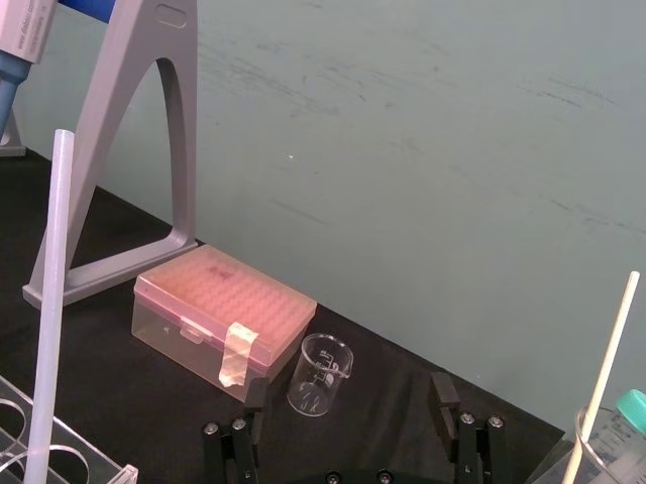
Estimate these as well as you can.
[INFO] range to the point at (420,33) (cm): 57
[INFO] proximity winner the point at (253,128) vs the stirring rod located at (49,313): stirring rod located at (49,313)
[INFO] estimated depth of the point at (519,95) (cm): 55
